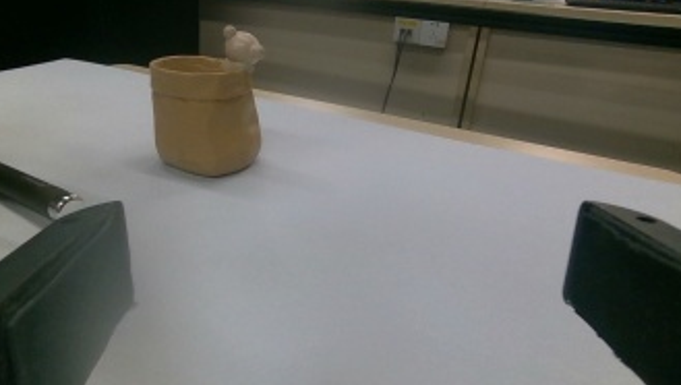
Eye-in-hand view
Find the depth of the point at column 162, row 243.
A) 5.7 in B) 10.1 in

B

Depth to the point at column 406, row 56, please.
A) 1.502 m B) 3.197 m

A

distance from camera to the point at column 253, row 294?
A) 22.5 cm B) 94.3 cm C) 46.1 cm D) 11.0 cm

A

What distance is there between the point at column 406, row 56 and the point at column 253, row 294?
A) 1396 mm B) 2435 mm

A

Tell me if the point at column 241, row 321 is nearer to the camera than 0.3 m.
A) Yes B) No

A

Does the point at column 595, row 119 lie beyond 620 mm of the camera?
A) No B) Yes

B

